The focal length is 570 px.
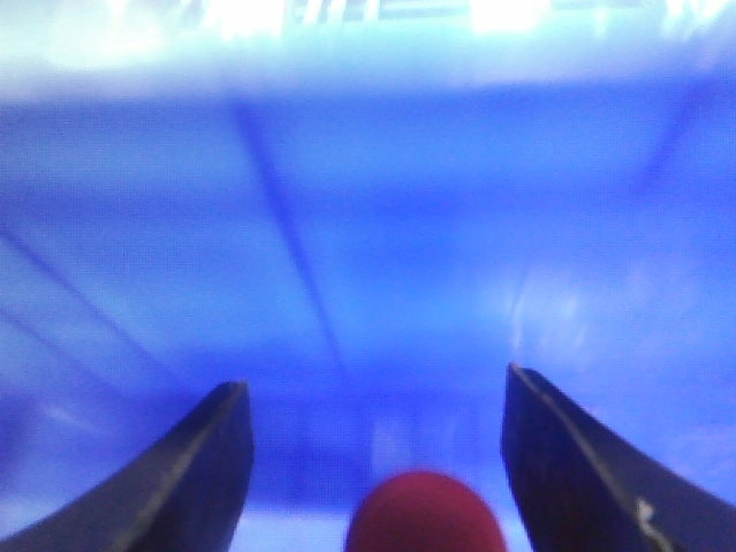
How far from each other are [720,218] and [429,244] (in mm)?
65

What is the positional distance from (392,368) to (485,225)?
9.5cm

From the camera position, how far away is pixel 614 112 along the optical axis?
0.102 m

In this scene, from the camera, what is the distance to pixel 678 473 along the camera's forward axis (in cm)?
21.4

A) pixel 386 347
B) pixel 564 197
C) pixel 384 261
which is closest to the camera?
pixel 564 197

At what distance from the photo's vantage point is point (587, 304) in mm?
165

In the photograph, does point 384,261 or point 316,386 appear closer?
point 384,261

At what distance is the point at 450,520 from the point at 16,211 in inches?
4.99

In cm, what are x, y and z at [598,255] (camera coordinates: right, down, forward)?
(5.7, -0.5, 14.1)

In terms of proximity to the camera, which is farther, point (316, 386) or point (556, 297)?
point (316, 386)

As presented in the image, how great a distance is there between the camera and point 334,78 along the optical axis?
0.326ft

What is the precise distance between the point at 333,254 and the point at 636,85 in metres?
0.076

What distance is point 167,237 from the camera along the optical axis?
0.452 ft

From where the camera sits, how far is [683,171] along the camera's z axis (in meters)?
0.115

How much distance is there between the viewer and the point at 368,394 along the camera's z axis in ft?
0.773

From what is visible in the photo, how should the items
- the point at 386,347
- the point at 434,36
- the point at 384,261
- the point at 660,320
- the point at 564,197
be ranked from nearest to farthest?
the point at 434,36
the point at 564,197
the point at 384,261
the point at 660,320
the point at 386,347

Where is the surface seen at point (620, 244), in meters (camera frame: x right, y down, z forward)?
(0.061, -0.008, 0.137)

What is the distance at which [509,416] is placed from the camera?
112 mm

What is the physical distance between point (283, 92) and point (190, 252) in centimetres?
5.9

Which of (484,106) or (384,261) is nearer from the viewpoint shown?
(484,106)

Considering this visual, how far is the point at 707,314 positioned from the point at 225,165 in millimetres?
143

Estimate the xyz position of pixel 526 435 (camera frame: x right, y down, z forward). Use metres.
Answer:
(0.028, 0.028, 0.102)

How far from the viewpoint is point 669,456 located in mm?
220
